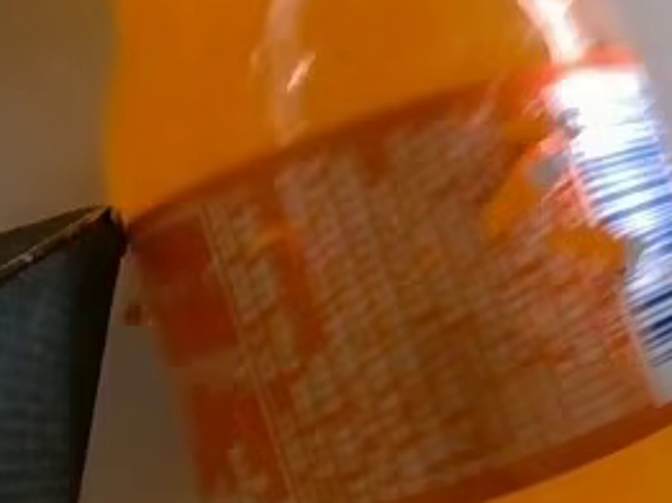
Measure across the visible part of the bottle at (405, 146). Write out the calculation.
Real size: about 4.7 cm
Endpoints: (132, 228), (641, 77)
Size in pixels = sqrt((641 - 132)^2 + (228 - 77)^2) = 531 px
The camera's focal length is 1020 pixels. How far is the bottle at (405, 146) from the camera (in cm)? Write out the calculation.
Distance = focal length * real size / size in pixels = 1020 * 4.7 / 531 = 9.0 cm
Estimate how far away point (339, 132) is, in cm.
8.5
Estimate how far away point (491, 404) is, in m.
0.086
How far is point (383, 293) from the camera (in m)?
0.088
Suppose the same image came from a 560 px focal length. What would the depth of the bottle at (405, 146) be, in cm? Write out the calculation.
Distance = focal length * real size / size in pixels = 560 * 4.7 / 531 = 5.0 cm
